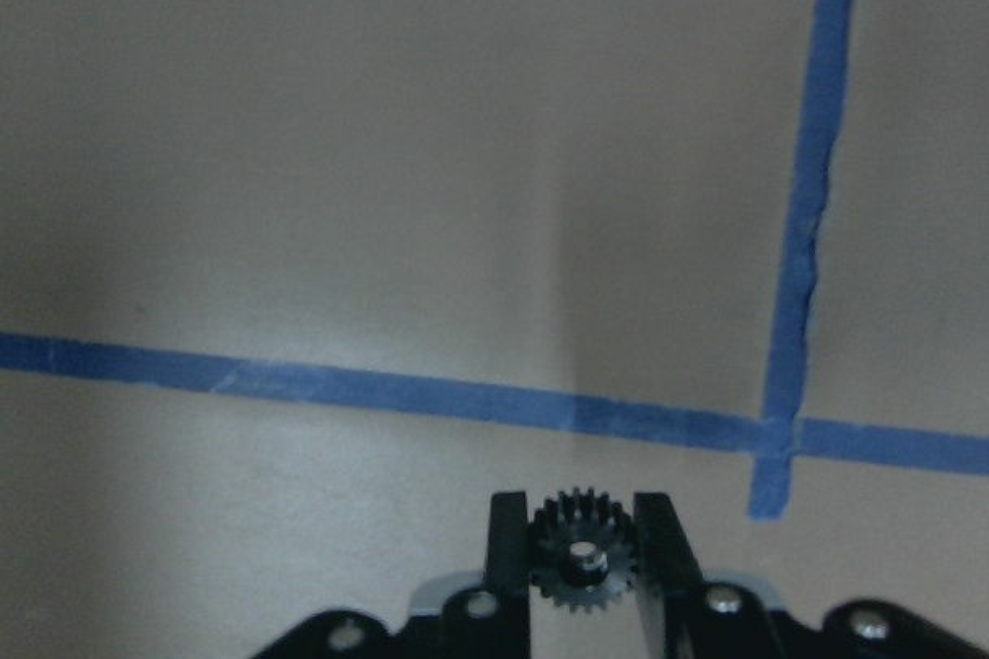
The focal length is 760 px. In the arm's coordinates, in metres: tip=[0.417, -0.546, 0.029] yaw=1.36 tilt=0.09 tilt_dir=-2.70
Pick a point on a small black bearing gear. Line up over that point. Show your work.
Small black bearing gear: at (583, 549)
Where the gripper would land: (579, 540)
Offset right in the image ≈ 0.001 m
Offset up in the image ≈ 0.005 m
Image right, in the arm's axes = (cos(yaw), sin(yaw)) = (cos(1.36), sin(1.36)) = (0.209, 0.978)
Image up, in the arm's axes = (-sin(yaw), cos(yaw)) = (-0.978, 0.209)
Move = offset right × image right + offset up × image up = 0.001 × (0.209, 0.978) + 0.005 × (-0.978, 0.209) = (-0.005, 0.002) m
Goal = tip + move = (0.417, -0.546) + (-0.005, 0.002) = (0.412, -0.544) m
Length of the move = √((-0.005)² + 0.002²) = 0.005 m
Already lined up (within 0.02 m)? 0.005 < 0.02, so yes
